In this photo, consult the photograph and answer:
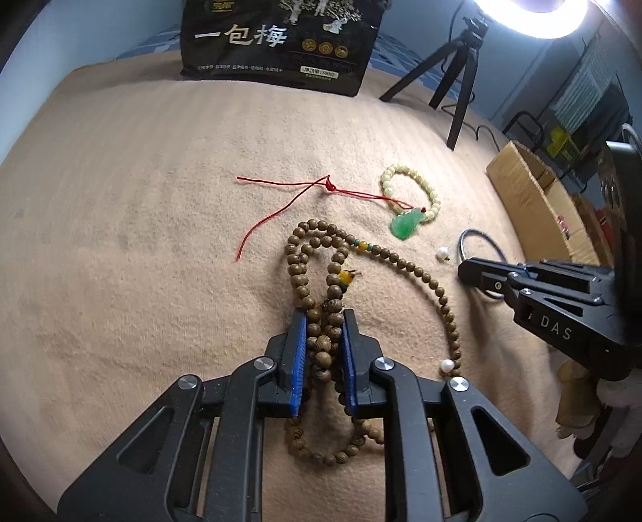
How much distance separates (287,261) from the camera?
0.134 meters

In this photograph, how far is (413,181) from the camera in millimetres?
213

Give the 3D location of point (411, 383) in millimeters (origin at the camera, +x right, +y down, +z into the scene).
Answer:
(27, 40, 65)

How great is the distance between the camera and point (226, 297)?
0.122m

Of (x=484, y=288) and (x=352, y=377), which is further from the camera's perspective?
(x=484, y=288)

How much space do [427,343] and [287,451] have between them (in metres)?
0.103

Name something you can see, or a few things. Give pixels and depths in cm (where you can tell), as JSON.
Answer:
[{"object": "brown wooden bead necklace", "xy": [421, 277]}, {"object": "red cord", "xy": [330, 186]}, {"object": "blanket", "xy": [141, 221], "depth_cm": 12.5}]

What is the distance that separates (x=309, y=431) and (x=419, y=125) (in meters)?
0.352

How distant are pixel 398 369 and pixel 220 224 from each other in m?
0.123

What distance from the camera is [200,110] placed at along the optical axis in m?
0.190

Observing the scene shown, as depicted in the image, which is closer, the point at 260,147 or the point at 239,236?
the point at 239,236

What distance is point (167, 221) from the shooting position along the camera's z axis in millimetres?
131

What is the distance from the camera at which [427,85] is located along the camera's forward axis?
0.477 meters

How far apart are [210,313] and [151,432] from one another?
0.076m

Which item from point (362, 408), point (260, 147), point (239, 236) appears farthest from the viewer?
point (260, 147)

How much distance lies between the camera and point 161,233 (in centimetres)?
12.6

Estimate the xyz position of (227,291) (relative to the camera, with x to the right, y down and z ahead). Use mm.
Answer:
(-50, 20, 123)

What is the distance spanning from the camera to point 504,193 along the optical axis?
249 mm
